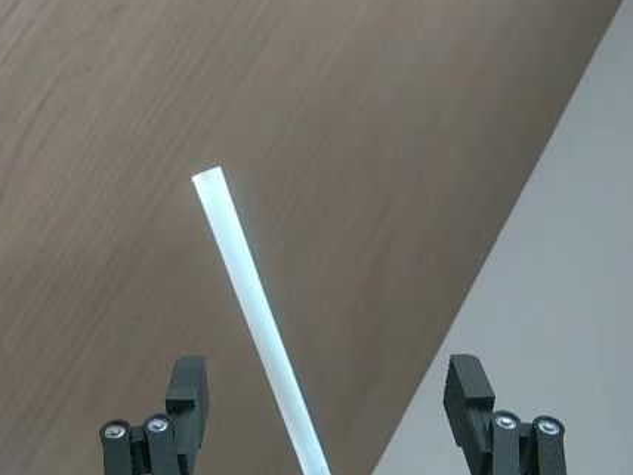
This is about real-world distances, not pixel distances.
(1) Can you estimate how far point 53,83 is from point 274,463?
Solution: About 44.7 cm.
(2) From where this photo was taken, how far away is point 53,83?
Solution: About 29.8 cm.
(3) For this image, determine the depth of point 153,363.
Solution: About 41.9 cm.
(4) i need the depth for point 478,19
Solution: About 59.9 cm.
